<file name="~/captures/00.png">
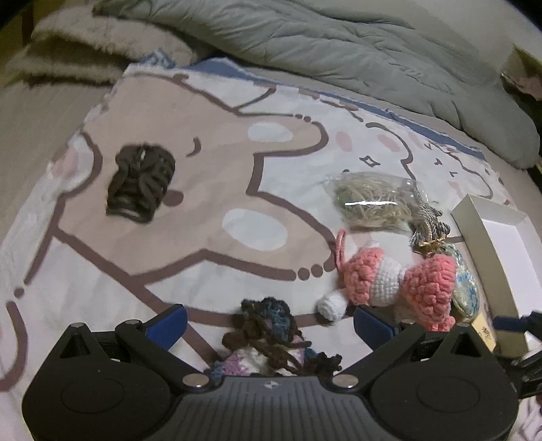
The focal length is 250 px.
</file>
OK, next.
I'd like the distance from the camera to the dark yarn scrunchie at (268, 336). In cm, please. Its depth is about 15.4 cm.
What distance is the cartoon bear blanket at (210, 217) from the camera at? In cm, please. Depth: 24.3 cm.
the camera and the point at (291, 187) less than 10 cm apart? No
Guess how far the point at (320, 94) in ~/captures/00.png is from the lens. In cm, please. The point at (320, 94) in ~/captures/00.png sits about 39.8 cm away.
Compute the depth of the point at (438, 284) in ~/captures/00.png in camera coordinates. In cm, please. It's 15.7 cm away.
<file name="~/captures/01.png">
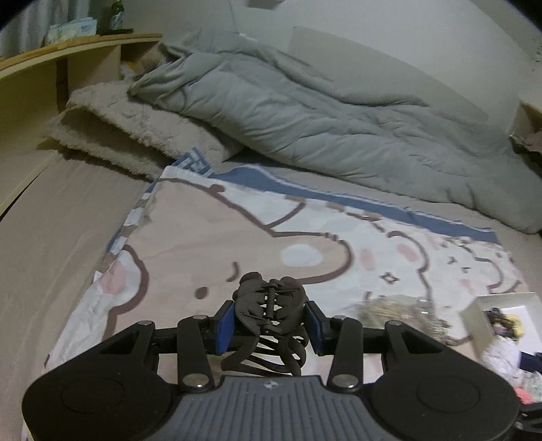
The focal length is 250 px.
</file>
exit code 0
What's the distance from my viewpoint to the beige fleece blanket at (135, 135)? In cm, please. I'd say 42.6 cm.
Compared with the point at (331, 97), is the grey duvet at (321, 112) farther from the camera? No
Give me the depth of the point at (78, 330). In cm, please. Close to 21.4 cm.
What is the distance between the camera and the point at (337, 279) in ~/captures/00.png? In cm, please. I'd say 23.3 cm.
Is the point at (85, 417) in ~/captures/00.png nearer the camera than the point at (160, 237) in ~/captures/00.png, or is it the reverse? Going with the point at (85, 417) in ~/captures/00.png.
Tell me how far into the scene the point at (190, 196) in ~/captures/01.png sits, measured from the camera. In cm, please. Maybe 40.0 cm.
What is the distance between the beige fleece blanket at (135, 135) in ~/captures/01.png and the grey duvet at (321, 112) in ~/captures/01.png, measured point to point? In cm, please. It's about 49.3 cm.
